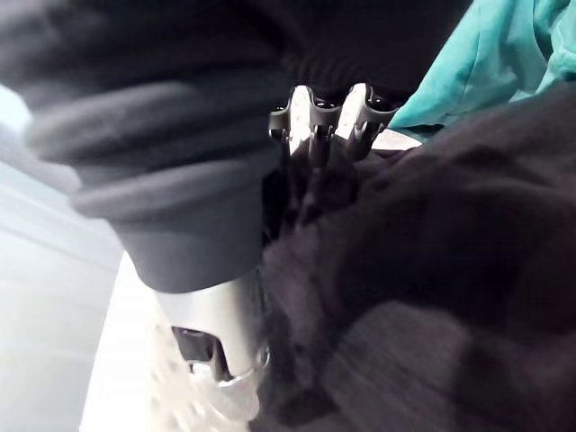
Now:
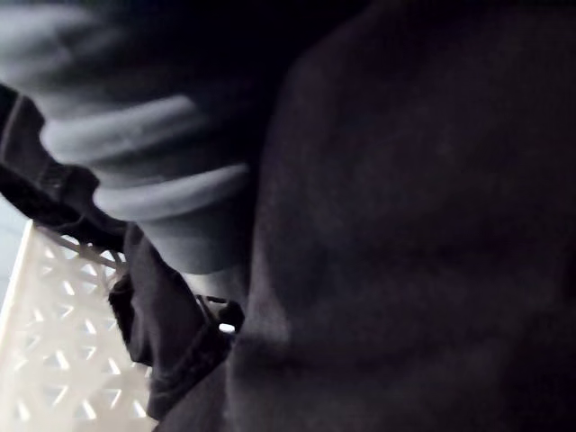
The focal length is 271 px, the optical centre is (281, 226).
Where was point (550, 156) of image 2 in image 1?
on the gripper
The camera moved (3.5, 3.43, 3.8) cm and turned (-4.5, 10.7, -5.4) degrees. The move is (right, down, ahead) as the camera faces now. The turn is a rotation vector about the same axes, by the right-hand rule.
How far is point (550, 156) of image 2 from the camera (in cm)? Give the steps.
In image 1: it moves with the camera, so can't triangulate
Depth by eye ≈ 3.2 cm
